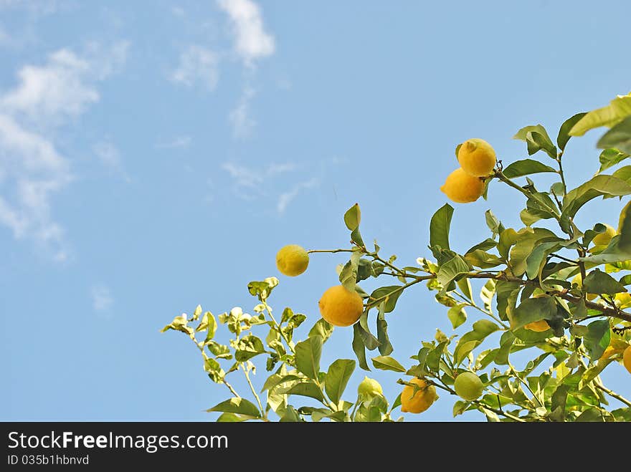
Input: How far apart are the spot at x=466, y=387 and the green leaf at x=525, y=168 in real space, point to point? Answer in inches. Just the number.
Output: 14
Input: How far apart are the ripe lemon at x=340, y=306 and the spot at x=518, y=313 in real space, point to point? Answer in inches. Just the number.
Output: 10
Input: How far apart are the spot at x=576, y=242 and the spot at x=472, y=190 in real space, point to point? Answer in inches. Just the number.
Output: 8
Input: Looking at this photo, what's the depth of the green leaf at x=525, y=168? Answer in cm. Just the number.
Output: 146
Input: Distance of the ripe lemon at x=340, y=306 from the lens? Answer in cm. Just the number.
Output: 141
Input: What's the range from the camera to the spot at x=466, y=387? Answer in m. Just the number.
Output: 1.50
